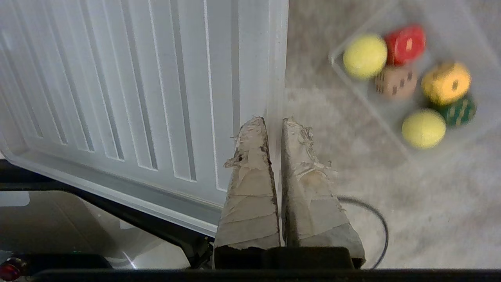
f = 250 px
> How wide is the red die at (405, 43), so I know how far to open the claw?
about 5.6 cm
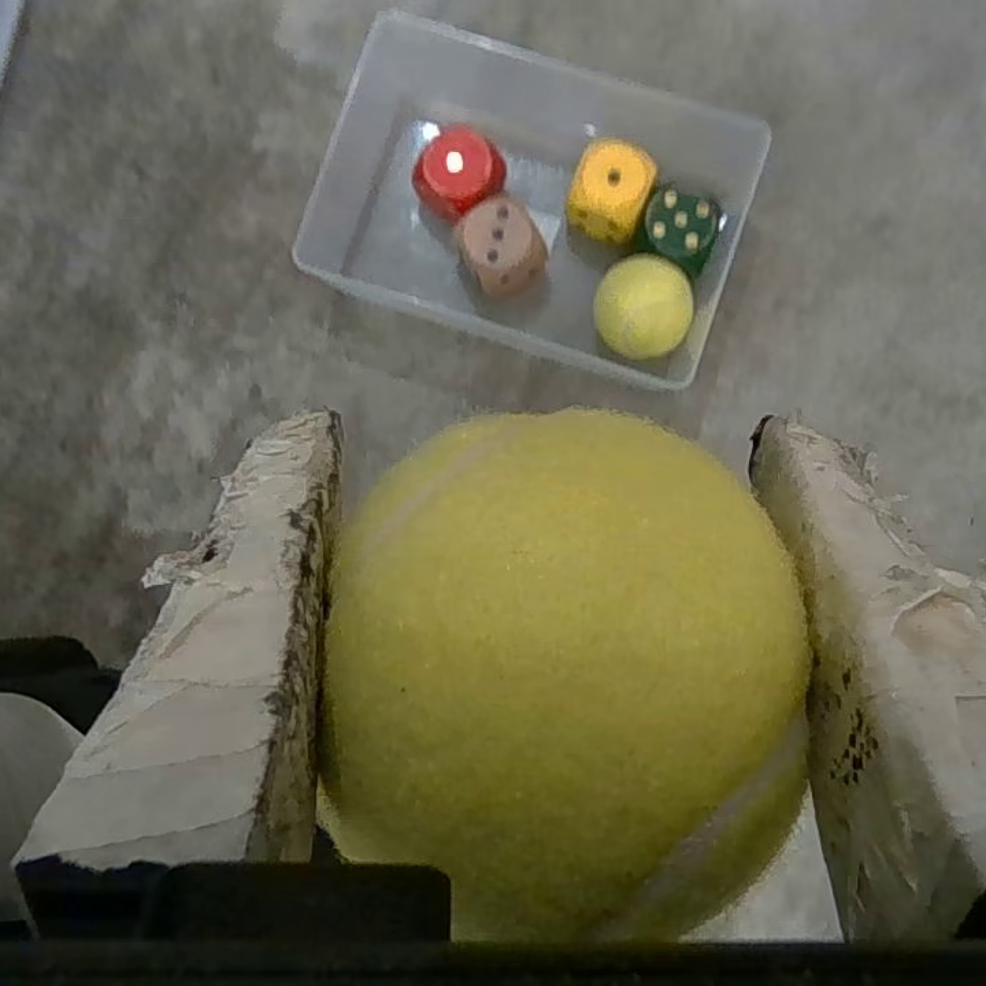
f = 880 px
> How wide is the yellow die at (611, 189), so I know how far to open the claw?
about 5.2 cm
